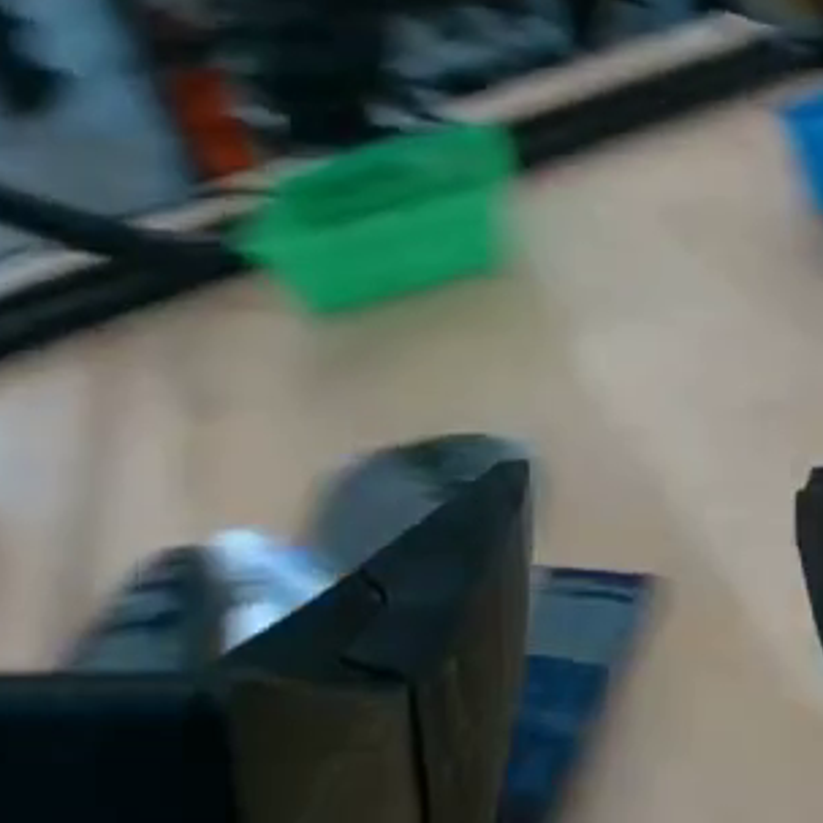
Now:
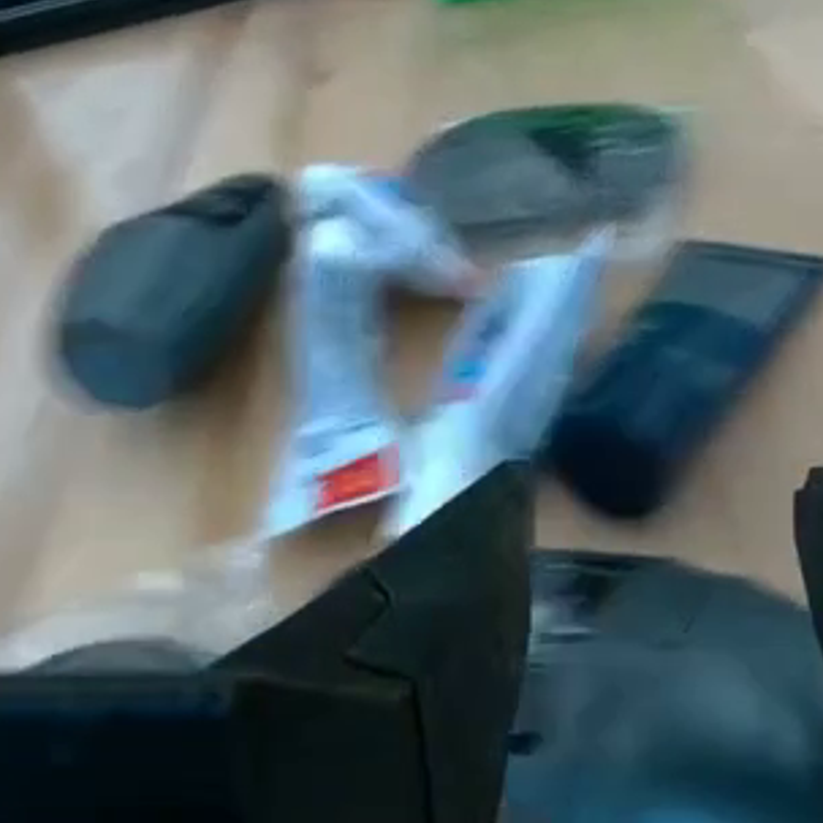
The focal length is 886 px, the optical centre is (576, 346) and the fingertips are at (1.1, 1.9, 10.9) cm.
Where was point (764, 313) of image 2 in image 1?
[605, 653]
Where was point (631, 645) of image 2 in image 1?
out of view
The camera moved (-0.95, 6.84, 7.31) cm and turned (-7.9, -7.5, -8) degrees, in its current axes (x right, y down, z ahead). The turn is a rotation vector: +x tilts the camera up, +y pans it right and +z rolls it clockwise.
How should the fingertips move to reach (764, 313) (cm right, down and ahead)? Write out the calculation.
In image 1: (605, 653)
Lens distortion: small
Corrected for the turn = (605, 653) rotated by (7.9, 7.5, 8) degrees = (685, 533)
Shift in y = 533 - 313 = 220 px
Pixels from centre = 533 - 346 = 187 px
Depth = (focal length * move down - pixels from centre * move ahead) / shift = (886 * 6.84 - 187 * 7.31) / 220 = (6060.24 - 1366.97) / 220 = 4693.27 / 220 = 21.3 cm
Right of the camera = (x - centre x) * depth / focal length = (764 - 576) * 21.3 / 886 = 4.5 cm
Down from the camera = (y - centre y) * depth / focal length = (313 - 346) * 21.3 / 886 = -0.8 cm
Offset = (right, down, depth) - fingertips = (4.5, -0.8, 21.3) - (1.1, 1.9, 10.9) = (3.4, -2.7, 10.4) cm
Between the fingers? no
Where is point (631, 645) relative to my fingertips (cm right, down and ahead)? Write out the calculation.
In image 1: out of view, so can't triangulate
Estimated depth: about 12.8 cm
Right of the camera = (x - centre x) * depth / focal length = (631 - 576) * 12.8 / 886 = 0.8 cm
Down from the camera = (y - centre y) * depth / focal length = (645 - 346) * 12.8 / 886 = 4.3 cm
Offset = (right, down, depth) - fingertips = (0.8, 4.3, 12.8) - (1.1, 1.9, 10.9) = (-0.3, 2.4, 1.9) cm
Between the fingers? no
